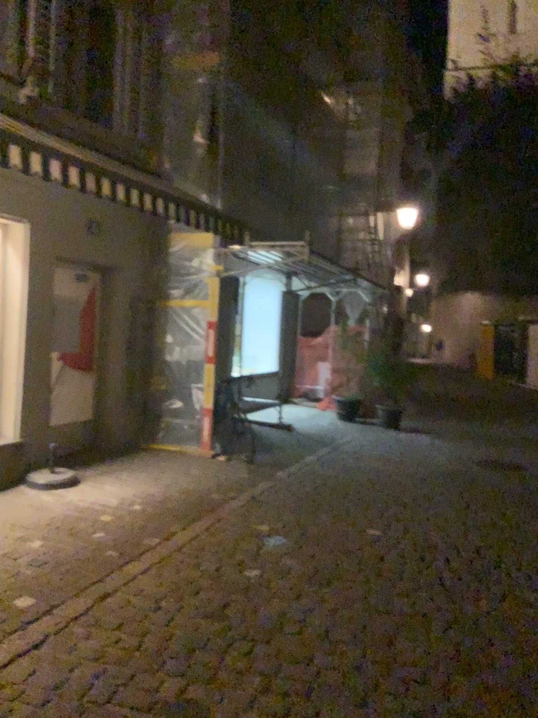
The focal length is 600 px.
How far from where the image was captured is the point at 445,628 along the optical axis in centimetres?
326

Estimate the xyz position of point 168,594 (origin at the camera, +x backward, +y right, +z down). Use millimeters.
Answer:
(-3545, -587, 1431)

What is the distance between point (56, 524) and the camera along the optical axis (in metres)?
4.53

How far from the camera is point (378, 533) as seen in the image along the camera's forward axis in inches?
186

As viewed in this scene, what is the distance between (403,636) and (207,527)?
1951 mm

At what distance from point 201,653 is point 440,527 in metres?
2.53

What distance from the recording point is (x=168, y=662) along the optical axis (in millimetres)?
2865

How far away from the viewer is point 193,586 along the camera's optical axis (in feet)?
12.0

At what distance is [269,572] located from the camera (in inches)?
154

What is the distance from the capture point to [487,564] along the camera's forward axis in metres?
4.14

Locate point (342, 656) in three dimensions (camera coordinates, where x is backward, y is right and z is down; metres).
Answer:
(-2.93, 0.36, 1.48)

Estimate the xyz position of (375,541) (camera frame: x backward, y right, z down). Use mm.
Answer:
(-4551, 812, 1435)

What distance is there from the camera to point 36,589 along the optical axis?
11.5 ft

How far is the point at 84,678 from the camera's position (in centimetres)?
272
